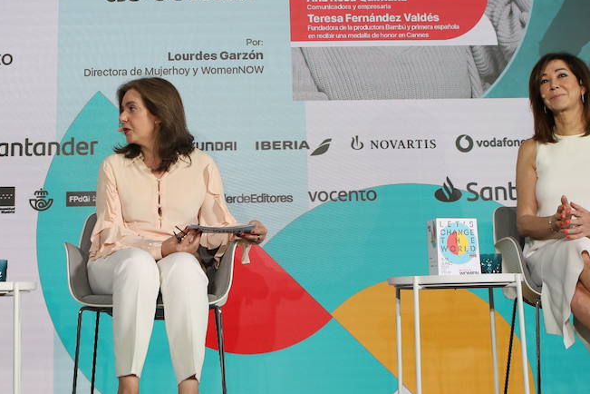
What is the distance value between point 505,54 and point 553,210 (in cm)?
117

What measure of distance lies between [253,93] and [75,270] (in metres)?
1.37

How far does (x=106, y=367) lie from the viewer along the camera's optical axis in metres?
3.89

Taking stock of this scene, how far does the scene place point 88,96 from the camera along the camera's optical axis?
3993mm

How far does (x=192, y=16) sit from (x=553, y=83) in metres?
1.71

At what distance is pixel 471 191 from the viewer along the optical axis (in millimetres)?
4081

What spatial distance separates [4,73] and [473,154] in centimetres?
222

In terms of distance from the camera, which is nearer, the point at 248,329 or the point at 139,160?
the point at 139,160

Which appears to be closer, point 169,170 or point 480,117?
point 169,170

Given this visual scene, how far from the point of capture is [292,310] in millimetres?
3966

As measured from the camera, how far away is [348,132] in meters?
4.04

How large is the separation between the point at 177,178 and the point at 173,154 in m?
0.09

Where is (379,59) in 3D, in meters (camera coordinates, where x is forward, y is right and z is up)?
(4.07, 0.39, 0.64)

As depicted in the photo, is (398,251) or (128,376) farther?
(398,251)

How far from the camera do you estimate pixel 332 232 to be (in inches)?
158

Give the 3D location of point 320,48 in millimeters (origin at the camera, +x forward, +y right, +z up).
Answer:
(4064, 118, 694)

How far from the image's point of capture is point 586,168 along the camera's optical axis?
3.19m

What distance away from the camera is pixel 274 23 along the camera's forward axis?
161 inches

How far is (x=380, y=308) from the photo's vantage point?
13.2 ft

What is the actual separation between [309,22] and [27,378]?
205 centimetres

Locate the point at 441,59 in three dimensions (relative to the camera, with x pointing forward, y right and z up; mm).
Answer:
(4110, 684, 645)
